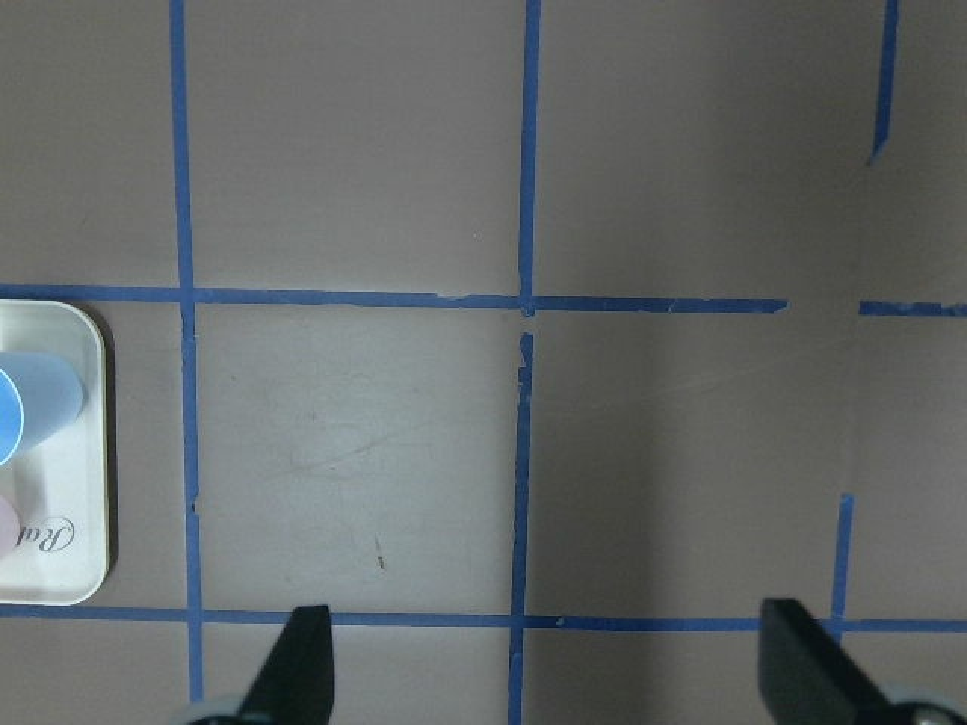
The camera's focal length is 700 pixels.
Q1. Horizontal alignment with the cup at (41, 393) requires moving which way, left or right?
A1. left

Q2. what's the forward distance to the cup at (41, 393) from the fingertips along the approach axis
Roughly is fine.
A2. roughly 11in

